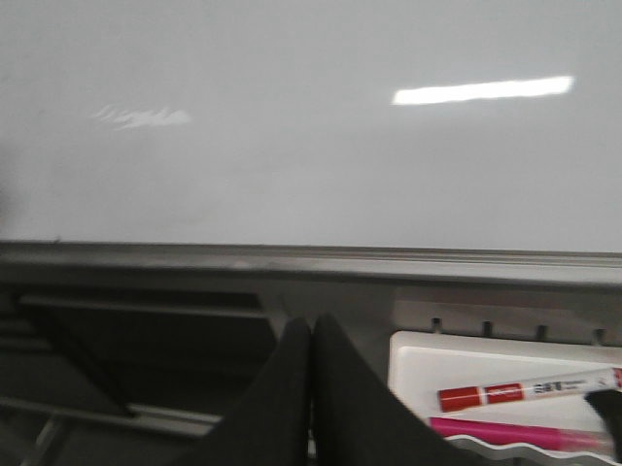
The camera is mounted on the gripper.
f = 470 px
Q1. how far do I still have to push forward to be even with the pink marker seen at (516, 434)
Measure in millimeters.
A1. Around 179 mm

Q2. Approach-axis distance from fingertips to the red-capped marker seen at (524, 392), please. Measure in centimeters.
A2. Around 20.5 cm

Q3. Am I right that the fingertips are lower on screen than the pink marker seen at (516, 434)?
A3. No

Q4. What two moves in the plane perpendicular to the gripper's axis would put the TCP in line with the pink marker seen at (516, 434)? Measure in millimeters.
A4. 152 mm to the right, 202 mm down

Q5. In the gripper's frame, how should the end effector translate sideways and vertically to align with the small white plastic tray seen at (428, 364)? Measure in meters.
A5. 0.101 m to the right, 0.189 m down

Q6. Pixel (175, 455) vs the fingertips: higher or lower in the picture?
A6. Lower

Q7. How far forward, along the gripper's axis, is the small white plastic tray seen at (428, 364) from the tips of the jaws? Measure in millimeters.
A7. Around 243 mm

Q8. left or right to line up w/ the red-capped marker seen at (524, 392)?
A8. Right

